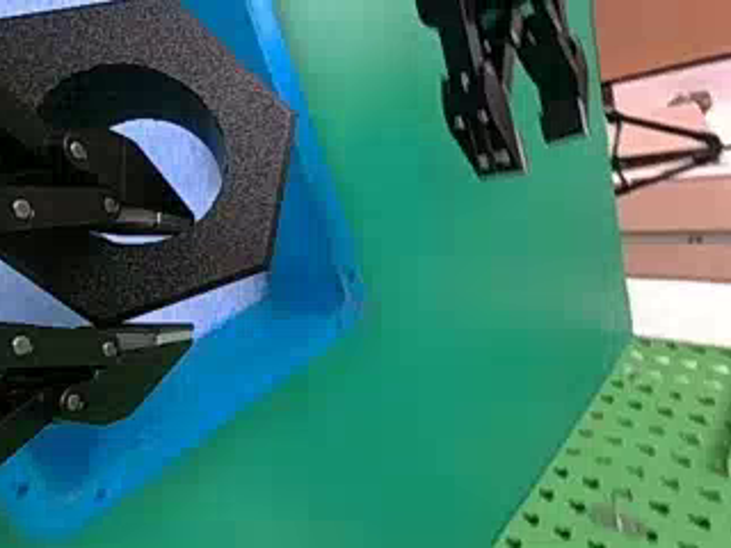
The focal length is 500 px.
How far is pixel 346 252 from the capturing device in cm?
35.3

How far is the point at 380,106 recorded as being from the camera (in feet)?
1.658

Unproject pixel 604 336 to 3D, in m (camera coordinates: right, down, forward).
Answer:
(0.452, 0.119, 0.907)

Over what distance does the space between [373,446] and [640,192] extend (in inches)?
63.00

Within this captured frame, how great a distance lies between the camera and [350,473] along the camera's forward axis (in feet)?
1.649

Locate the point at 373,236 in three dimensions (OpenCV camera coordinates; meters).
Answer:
(0.009, -0.038, 0.507)

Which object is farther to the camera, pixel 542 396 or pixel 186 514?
pixel 542 396

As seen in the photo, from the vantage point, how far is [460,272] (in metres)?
0.606

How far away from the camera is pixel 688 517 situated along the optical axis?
63.4 centimetres

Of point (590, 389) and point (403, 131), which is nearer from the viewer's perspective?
point (403, 131)

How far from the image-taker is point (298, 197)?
1.121 ft

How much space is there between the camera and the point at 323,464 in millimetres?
480

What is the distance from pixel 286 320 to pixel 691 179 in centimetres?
172.7

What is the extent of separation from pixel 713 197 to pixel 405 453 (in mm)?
1548

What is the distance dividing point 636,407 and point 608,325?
0.160 meters

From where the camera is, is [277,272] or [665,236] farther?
[665,236]

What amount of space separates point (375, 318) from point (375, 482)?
0.588 ft

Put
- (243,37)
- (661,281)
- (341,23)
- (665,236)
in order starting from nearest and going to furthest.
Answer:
(243,37) → (341,23) → (661,281) → (665,236)

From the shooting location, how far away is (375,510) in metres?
0.530

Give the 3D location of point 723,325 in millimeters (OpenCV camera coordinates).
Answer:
(882, 127, 1158)

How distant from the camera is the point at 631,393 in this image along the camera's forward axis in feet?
2.871

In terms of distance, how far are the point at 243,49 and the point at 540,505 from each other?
72.8 centimetres

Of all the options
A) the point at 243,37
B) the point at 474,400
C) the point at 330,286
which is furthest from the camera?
the point at 474,400
